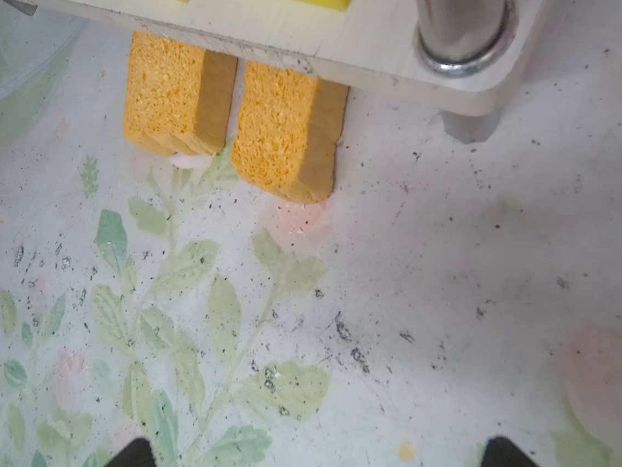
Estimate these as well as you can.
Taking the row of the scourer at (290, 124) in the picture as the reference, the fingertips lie below it.
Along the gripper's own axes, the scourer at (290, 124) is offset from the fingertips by 1.2 centimeters left, 5.6 centimeters up and 13.2 centimeters forward.
